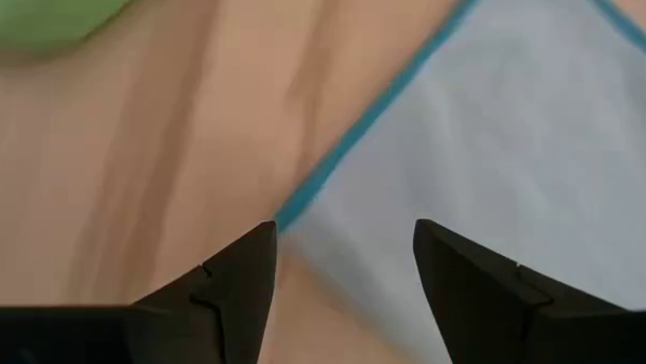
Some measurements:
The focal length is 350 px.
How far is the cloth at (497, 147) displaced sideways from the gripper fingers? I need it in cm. Right: 7.4 cm
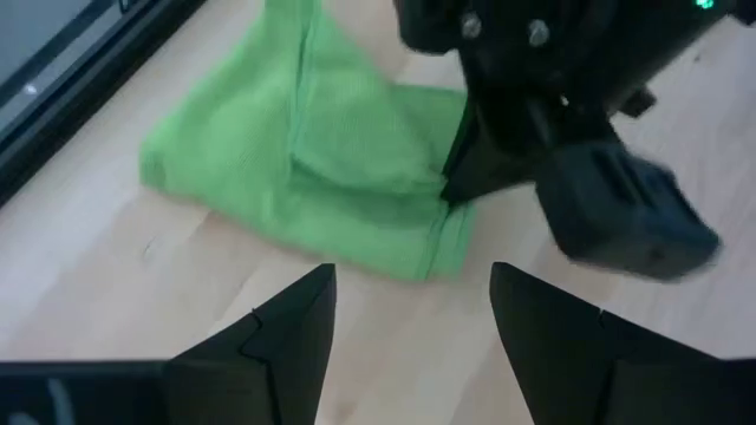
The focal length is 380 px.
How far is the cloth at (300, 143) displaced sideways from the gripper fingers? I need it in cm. Left: 6.0 cm
